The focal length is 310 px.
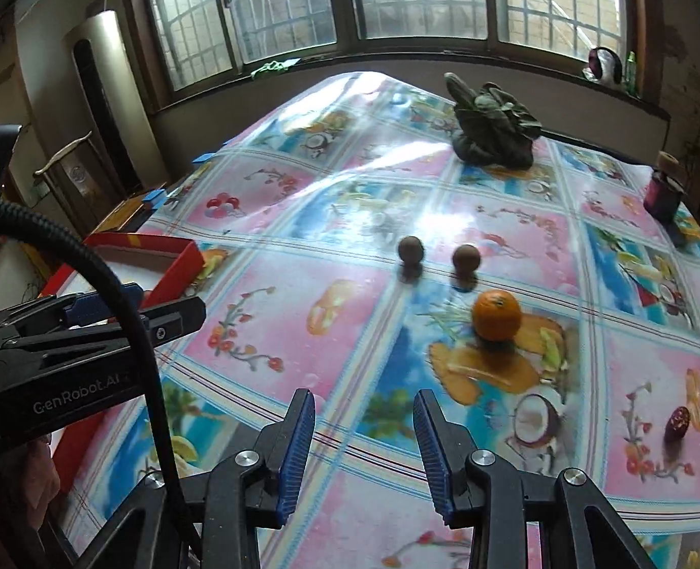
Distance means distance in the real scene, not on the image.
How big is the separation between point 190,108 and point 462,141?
1.732m

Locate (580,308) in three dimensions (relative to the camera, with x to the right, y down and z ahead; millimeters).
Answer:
(174, 13, 190)

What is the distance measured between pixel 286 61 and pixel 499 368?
1.590 meters

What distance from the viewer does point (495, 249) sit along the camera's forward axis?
0.805 feet

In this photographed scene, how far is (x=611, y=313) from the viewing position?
181 millimetres

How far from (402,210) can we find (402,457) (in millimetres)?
229

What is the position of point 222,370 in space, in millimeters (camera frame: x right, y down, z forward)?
(-89, 58, 199)

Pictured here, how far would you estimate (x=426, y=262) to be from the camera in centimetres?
24.5

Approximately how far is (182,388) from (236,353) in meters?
0.049

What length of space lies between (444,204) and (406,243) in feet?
0.328

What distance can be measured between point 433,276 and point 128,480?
270 mm

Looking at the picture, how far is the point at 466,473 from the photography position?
6.7cm

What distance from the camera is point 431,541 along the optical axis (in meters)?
0.108

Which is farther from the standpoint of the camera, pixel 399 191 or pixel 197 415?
pixel 399 191

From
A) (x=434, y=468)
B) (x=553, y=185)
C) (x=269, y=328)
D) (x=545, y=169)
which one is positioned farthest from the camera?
(x=545, y=169)

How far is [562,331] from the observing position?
180mm

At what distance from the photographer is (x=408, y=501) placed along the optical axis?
12.6 centimetres

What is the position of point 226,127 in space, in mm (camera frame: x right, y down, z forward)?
(-675, -876, 1477)

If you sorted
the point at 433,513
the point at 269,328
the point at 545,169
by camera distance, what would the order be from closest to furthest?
the point at 433,513 → the point at 269,328 → the point at 545,169

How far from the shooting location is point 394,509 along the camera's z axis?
0.124m

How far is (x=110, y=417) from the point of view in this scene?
0.178 metres

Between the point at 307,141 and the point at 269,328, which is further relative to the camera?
the point at 307,141
